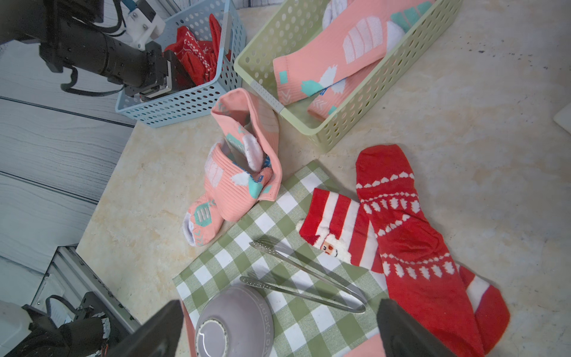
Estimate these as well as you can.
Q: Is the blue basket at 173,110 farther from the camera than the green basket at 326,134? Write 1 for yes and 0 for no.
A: 1
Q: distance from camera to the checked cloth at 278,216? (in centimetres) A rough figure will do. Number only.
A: 31
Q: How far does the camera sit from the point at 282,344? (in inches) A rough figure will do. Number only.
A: 11
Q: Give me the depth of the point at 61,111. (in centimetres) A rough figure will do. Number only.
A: 48
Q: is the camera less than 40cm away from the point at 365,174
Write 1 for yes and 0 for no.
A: 1
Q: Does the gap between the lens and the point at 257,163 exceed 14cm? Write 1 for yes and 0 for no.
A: 1
